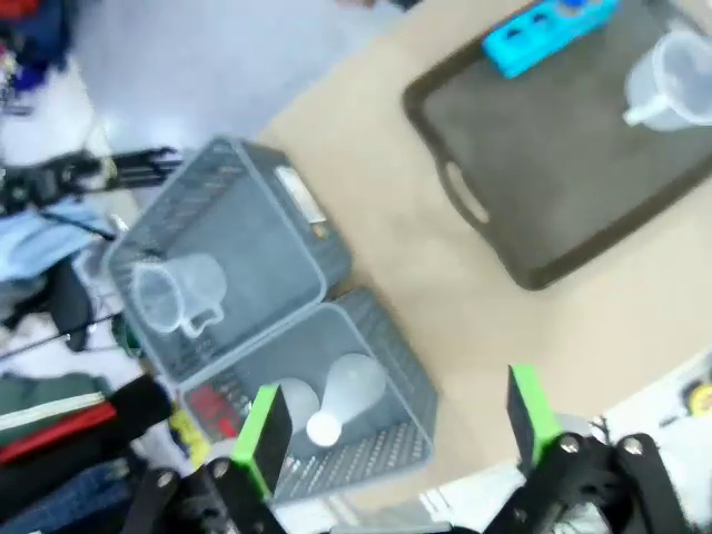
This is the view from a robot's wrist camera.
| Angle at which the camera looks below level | 69 degrees |
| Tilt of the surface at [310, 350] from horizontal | 1 degree |
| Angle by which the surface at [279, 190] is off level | 84 degrees |
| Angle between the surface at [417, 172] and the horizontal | 0 degrees |
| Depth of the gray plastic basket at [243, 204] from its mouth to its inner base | 12.0 cm |
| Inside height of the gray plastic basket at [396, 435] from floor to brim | 12.0 cm |
